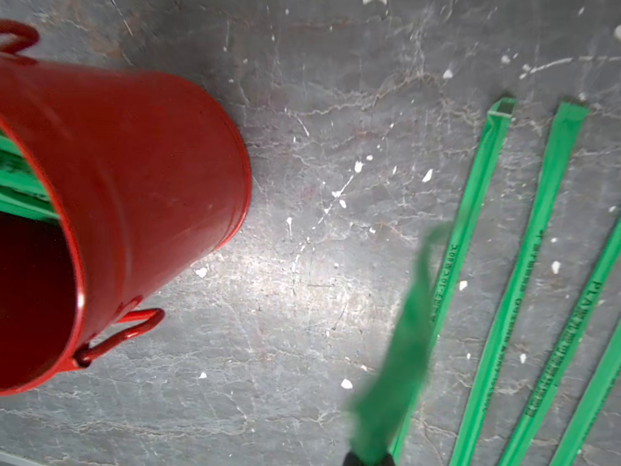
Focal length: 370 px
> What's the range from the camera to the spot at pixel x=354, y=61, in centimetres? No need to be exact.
18 centimetres.
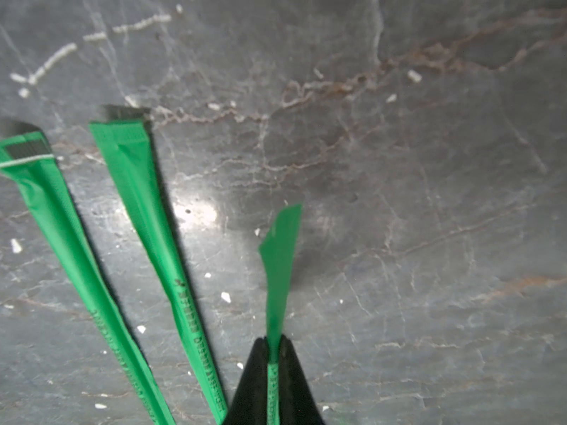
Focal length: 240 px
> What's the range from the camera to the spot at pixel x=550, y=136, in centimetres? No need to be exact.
8 centimetres.
